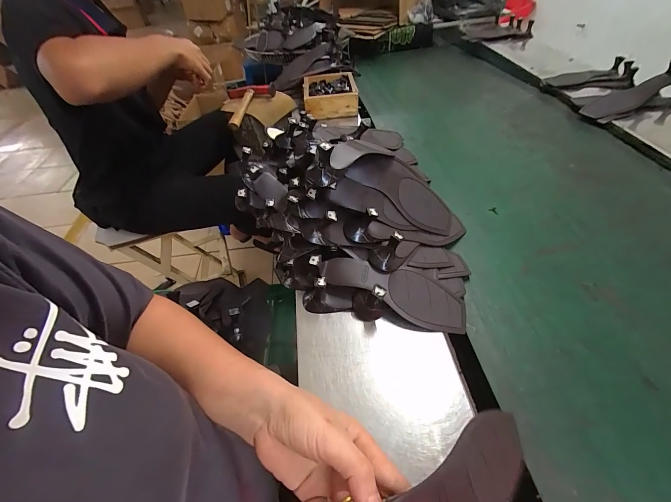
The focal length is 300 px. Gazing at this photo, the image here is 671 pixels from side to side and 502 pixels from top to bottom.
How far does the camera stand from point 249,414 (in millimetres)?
255

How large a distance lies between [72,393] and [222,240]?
128.7 cm

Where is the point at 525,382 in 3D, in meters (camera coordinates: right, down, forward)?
(0.235, 0.162, 0.375)

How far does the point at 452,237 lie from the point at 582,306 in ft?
0.679

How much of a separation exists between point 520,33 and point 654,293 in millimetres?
1336

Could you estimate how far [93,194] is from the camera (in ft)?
2.855

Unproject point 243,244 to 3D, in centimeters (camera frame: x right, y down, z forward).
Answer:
(-52.6, -3.6, 174.0)

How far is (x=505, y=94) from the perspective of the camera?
0.980 metres

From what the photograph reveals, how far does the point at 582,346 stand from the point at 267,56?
1360 mm

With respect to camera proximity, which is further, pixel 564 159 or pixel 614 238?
pixel 564 159

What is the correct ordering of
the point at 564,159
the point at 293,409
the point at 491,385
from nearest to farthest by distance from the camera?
the point at 293,409 < the point at 491,385 < the point at 564,159

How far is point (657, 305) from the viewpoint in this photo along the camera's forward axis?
442 mm

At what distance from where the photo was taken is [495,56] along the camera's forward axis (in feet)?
4.040

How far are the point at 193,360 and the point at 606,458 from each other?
1.443 ft

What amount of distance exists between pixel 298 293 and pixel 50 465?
336 mm

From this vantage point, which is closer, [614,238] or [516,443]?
[516,443]

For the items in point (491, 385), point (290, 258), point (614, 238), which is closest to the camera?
point (491, 385)

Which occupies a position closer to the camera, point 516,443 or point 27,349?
point 27,349

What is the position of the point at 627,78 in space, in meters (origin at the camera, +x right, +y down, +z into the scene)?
(0.876, -0.517, 0.911)

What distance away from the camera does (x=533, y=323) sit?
0.429 metres

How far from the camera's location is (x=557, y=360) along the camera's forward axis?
393 mm

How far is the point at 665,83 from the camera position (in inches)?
30.85

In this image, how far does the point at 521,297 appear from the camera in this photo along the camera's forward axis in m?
0.460
